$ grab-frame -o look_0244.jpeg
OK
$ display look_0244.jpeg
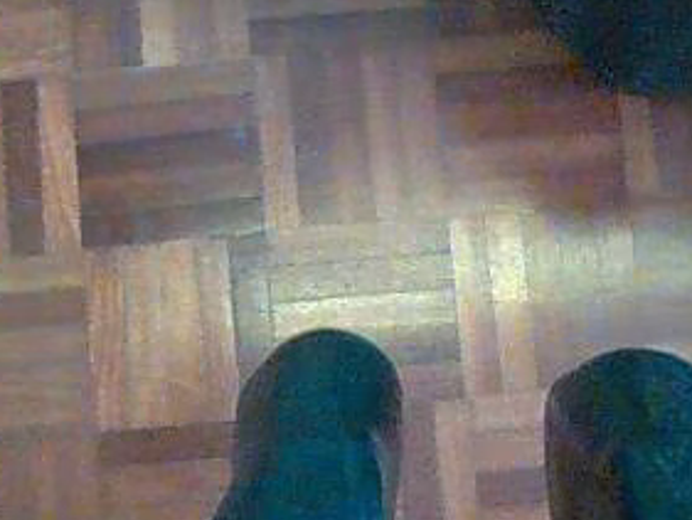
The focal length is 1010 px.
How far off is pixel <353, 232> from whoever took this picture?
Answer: Pixel <353, 232> sits 648 millimeters from the camera.
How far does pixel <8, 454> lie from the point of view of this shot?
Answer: The depth of pixel <8, 454> is 637 millimeters.
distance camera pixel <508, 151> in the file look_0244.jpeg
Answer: Pixel <508, 151> in the file look_0244.jpeg has a depth from the camera of 653 millimeters.
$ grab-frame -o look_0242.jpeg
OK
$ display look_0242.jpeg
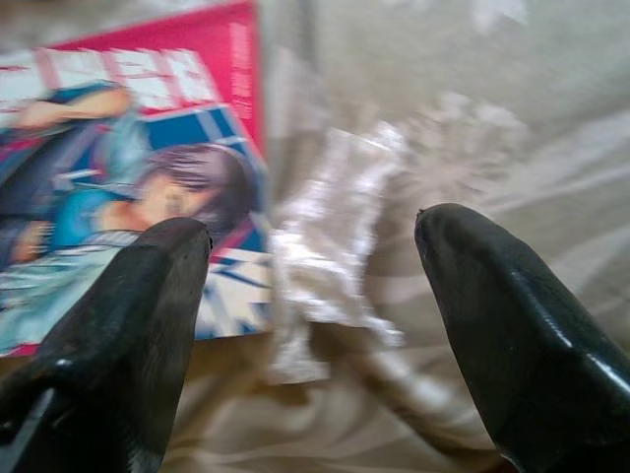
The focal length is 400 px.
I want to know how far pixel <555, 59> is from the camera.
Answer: In this image, the depth of pixel <555, 59> is roughly 165 millimeters.
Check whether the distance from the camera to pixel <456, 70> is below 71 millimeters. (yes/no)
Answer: No
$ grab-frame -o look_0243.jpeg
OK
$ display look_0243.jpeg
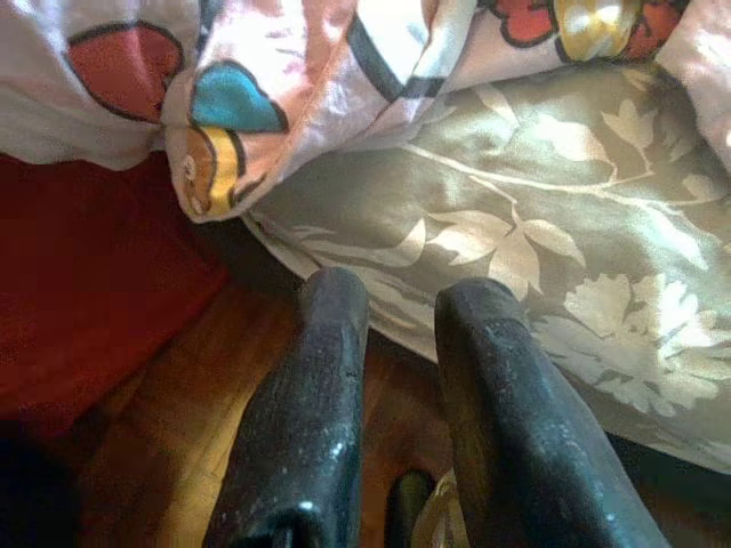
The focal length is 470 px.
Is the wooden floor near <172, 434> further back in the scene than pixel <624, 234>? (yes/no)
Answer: Yes
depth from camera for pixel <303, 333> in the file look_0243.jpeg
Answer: Seen from the camera, pixel <303, 333> in the file look_0243.jpeg lies at a depth of 73 millimeters.
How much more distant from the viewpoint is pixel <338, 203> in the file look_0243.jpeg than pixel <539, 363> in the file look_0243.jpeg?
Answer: Relative to the camera, pixel <338, 203> in the file look_0243.jpeg is deeper than pixel <539, 363> in the file look_0243.jpeg by 203 millimeters.
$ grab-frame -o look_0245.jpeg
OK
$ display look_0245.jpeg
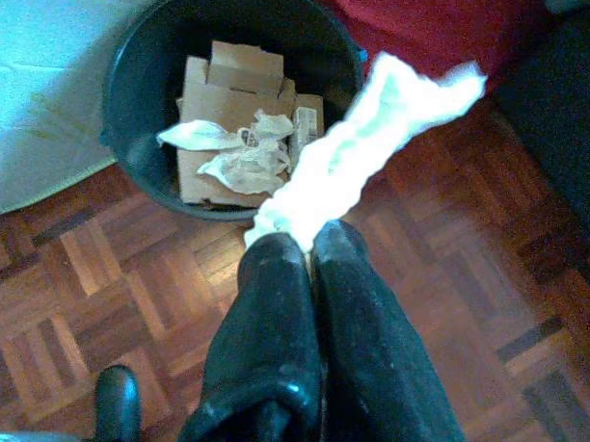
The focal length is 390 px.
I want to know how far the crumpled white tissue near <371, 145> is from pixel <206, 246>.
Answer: The distance of the crumpled white tissue near <371, 145> from pixel <206, 246> is about 620 millimeters.
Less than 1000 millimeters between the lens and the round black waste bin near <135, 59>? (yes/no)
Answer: Yes
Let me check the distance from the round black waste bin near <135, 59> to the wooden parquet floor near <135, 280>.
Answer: The distance separating the round black waste bin near <135, 59> and the wooden parquet floor near <135, 280> is roughly 385 millimeters.
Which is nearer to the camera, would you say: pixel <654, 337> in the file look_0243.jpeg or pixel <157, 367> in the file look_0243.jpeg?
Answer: Between pixel <157, 367> in the file look_0243.jpeg and pixel <654, 337> in the file look_0243.jpeg, the nearer to the camera turns out to be pixel <654, 337> in the file look_0243.jpeg.
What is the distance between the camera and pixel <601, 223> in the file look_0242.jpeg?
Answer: In camera coordinates, pixel <601, 223> in the file look_0242.jpeg has a depth of 150 millimeters.
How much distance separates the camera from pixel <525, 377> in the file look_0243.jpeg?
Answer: The depth of pixel <525, 377> in the file look_0243.jpeg is 62 millimeters.
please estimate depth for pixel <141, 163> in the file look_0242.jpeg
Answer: Seen from the camera, pixel <141, 163> in the file look_0242.jpeg lies at a depth of 168 millimeters.
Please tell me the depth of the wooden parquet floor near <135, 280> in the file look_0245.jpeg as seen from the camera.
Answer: The camera is separated from the wooden parquet floor near <135, 280> in the file look_0245.jpeg by 696 millimeters.
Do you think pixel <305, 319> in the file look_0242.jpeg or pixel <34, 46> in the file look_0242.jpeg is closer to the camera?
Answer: Between pixel <305, 319> in the file look_0242.jpeg and pixel <34, 46> in the file look_0242.jpeg, the one closer to the camera is pixel <305, 319> in the file look_0242.jpeg.
